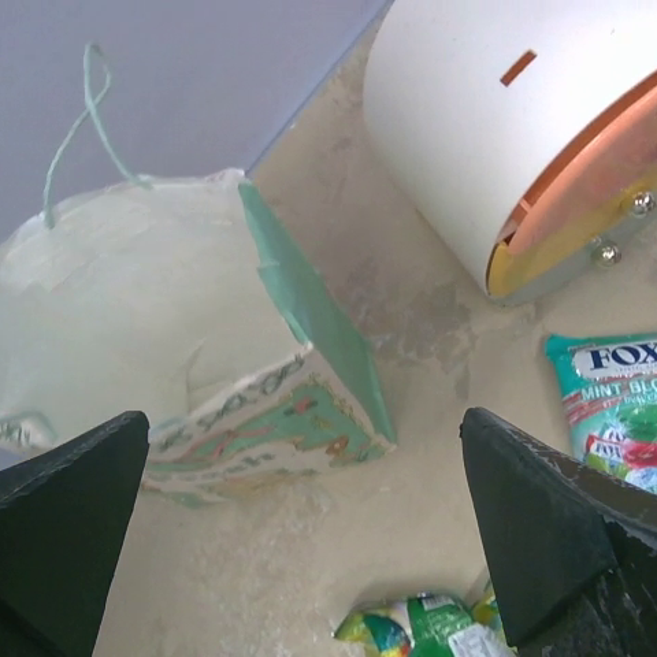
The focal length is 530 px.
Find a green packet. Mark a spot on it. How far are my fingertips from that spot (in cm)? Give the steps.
Where the fingertips would meet: pixel (303, 422), depth ≈ 14.8 cm
Green packet: pixel (427, 623), depth ≈ 38.7 cm
Ahead = object depth − fingertip depth = 38.7 − 14.8 = 23.9 cm
Right of the fingertips ≈ 7.8 cm
Down from the fingertips ≈ 18.8 cm
Distance = √(ahead² + right² + down²) = √(23.9² + 7.8² + 18.8²) = 31.4 cm
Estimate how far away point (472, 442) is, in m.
0.139
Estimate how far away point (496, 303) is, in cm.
51.0
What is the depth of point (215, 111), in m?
0.553
